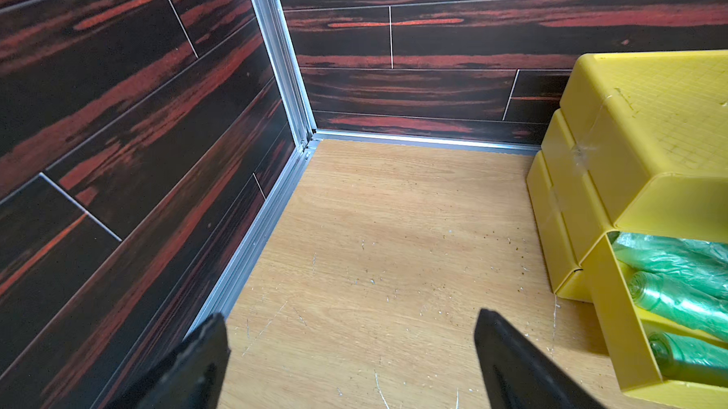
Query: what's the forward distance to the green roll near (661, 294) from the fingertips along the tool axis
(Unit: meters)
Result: 0.118 m.
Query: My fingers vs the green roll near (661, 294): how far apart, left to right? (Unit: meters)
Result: 0.297 m to the right.
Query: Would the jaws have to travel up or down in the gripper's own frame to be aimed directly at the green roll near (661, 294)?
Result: Down.
